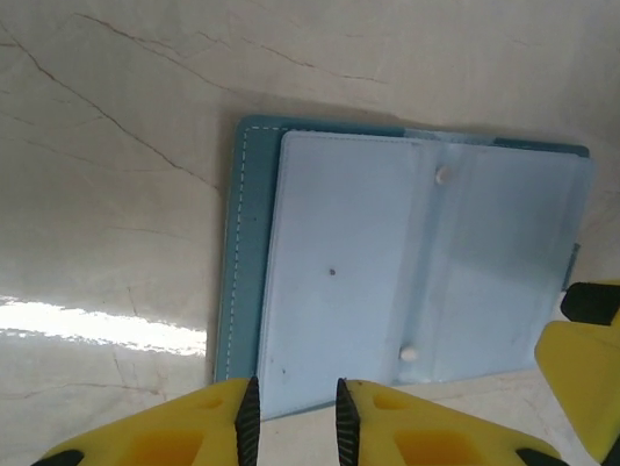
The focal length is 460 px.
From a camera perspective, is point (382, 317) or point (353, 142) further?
point (382, 317)

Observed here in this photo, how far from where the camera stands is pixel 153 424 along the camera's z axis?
0.07 meters

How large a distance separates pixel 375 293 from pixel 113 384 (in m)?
0.09

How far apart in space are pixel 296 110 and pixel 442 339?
107 millimetres

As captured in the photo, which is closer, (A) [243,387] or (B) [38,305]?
(A) [243,387]

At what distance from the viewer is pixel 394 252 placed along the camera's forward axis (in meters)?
0.16

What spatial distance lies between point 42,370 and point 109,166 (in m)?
0.06

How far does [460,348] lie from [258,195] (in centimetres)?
11.0

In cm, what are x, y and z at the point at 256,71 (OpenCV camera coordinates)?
(-1.5, -4.5, 12.6)

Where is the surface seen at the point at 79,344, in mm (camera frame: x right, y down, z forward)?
(-65, 32, 127)

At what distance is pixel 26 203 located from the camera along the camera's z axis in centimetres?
11.0

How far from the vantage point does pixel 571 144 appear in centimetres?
19.8

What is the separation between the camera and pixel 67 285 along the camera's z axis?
0.12m

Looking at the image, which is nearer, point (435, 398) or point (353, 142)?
point (353, 142)

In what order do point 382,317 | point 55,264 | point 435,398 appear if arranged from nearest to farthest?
point 55,264 < point 382,317 < point 435,398

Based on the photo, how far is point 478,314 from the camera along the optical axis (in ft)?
0.60

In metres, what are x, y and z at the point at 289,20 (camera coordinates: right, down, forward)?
(-0.006, -0.059, 0.126)

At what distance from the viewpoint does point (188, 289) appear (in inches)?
5.38

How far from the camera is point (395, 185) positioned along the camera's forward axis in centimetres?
15.0

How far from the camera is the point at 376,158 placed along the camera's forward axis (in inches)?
5.64

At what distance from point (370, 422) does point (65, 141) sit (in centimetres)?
9.5

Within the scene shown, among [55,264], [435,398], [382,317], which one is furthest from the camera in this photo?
[435,398]

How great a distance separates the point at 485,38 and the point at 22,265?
0.16 m
